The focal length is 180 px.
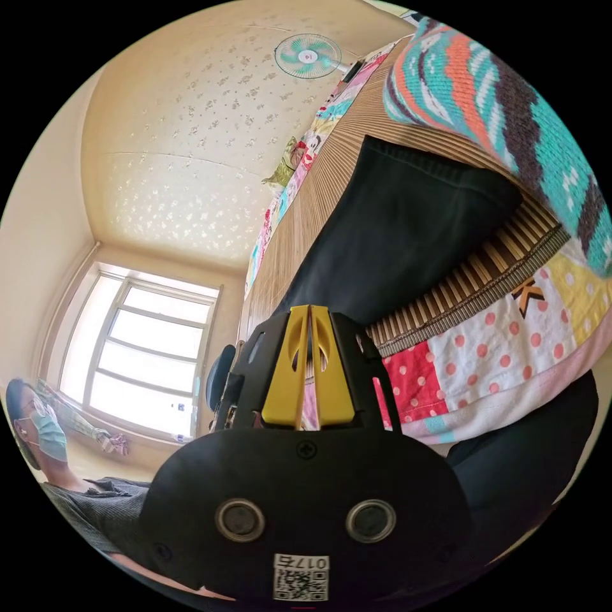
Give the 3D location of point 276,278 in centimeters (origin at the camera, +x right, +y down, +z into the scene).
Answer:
(-10.1, -11.8, 61.8)

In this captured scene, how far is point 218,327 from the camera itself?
1721 mm

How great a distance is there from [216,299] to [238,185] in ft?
3.901

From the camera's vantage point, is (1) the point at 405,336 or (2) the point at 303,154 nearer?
(1) the point at 405,336

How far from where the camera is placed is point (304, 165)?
0.734 m

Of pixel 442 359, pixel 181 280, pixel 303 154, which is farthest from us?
pixel 181 280

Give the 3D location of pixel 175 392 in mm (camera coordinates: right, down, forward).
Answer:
(-1244, 774, 1342)

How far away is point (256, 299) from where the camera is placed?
905mm

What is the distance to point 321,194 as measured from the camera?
40.7 centimetres

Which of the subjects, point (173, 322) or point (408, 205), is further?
point (173, 322)

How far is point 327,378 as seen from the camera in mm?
72

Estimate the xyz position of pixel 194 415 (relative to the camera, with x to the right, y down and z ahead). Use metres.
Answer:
(-0.977, 0.922, 1.240)

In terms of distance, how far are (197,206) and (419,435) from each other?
6.324 ft

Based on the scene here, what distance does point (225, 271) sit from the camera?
2.017m

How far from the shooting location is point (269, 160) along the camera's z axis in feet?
3.409

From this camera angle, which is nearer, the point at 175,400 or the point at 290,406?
the point at 290,406

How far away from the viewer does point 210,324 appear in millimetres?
1707

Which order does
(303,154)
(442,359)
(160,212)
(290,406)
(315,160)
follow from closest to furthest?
1. (290,406)
2. (442,359)
3. (315,160)
4. (303,154)
5. (160,212)

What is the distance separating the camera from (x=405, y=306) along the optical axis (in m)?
0.143

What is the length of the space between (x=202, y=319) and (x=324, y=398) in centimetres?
215.5

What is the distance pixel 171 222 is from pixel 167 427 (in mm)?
1976

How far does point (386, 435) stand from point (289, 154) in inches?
52.31

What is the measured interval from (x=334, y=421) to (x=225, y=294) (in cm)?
207.8
